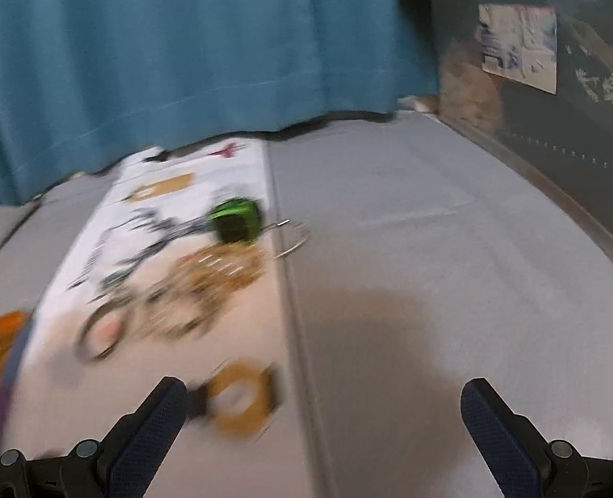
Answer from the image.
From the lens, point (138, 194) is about 48.9 cm away.
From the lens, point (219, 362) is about 21.8 cm away.
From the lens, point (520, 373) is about 17.3 cm away.
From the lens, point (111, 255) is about 35.5 cm away.
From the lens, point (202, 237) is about 35.2 cm away.
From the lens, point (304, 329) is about 23.3 cm away.
